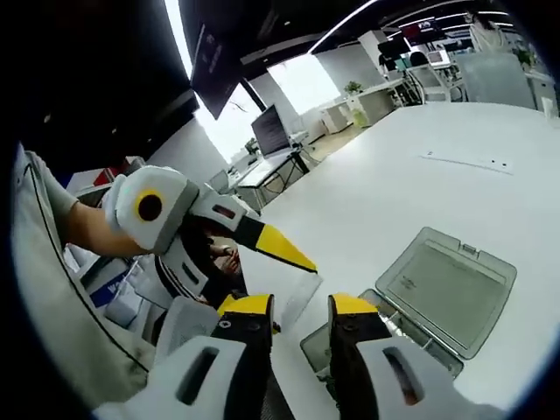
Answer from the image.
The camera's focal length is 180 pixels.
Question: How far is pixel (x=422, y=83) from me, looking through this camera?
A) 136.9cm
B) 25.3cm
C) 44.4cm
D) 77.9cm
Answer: A

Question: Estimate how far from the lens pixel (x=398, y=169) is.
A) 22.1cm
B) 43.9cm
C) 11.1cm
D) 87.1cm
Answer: B

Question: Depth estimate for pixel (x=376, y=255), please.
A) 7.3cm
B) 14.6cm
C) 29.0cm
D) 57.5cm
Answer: C

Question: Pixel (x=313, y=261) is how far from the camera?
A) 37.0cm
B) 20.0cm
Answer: A

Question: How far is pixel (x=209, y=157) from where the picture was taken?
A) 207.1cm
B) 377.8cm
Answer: B

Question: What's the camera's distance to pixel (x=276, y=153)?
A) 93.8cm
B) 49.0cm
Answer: A

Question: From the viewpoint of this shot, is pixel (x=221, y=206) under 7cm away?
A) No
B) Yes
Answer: A

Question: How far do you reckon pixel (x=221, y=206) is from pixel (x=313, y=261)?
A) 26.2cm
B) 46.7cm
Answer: A

